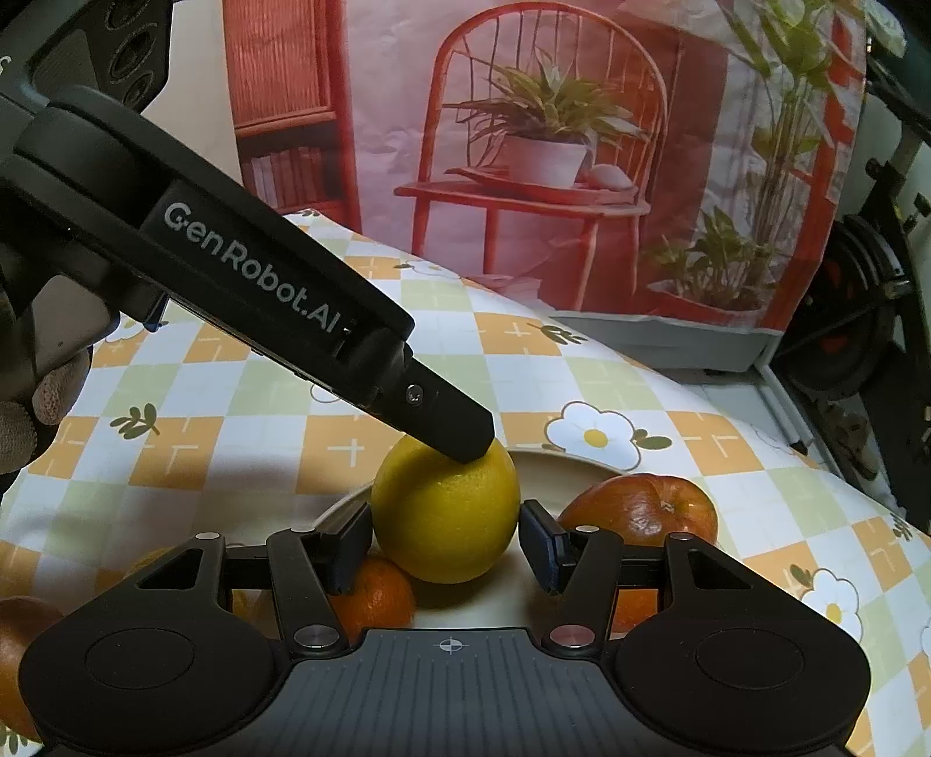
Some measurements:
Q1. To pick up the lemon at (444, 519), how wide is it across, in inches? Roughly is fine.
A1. 2 in

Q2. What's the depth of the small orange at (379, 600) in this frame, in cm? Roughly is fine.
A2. 13 cm

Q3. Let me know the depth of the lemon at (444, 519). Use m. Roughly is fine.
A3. 0.12 m

